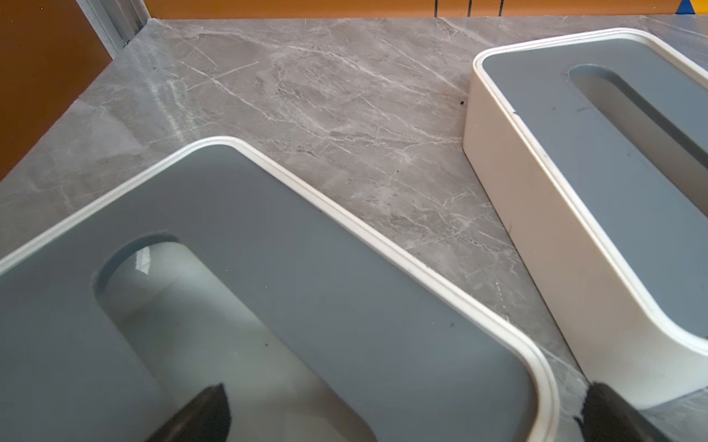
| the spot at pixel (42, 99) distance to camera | 0.348 m |
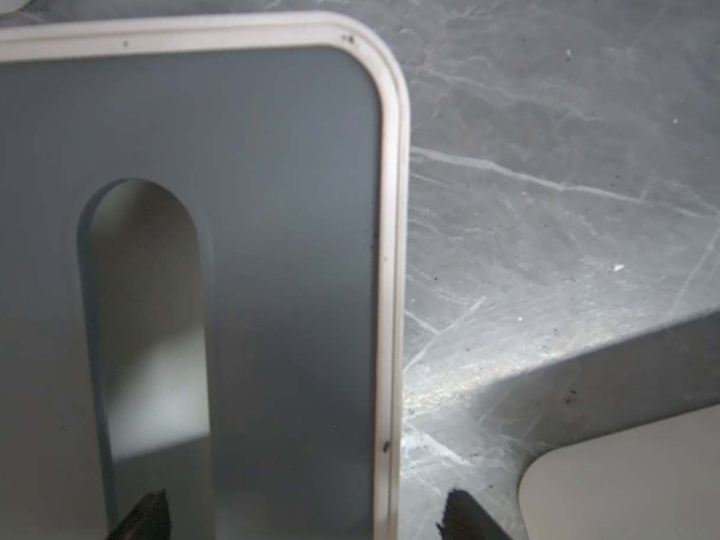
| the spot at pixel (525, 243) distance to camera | 0.151 m |
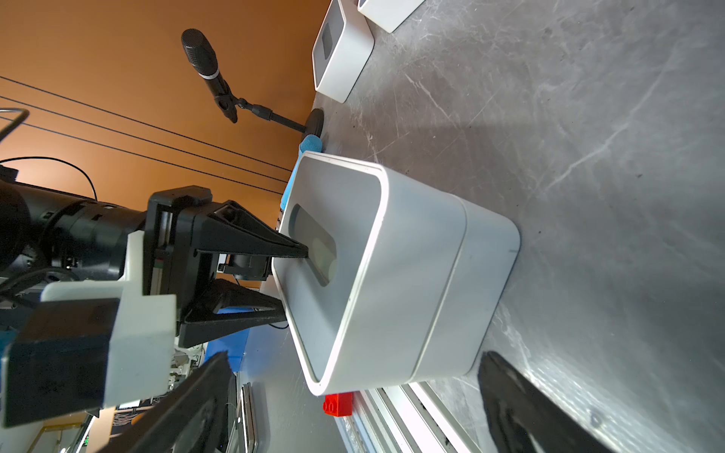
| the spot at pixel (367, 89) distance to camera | 0.441 m |
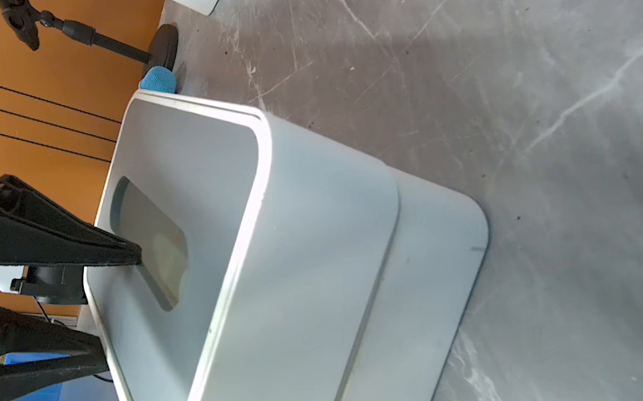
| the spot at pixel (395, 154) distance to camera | 0.252 m |
